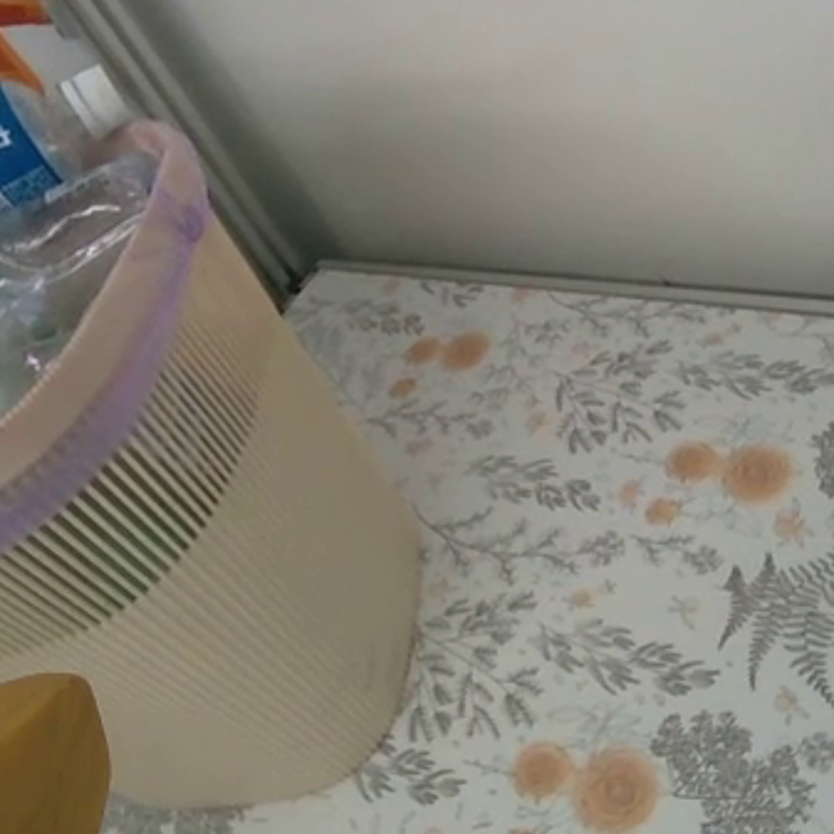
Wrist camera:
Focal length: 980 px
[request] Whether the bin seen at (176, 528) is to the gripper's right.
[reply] No
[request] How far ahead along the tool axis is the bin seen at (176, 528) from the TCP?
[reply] Roughly 10.3in
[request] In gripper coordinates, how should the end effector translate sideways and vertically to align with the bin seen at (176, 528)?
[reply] Left 5.3in / down 6.5in
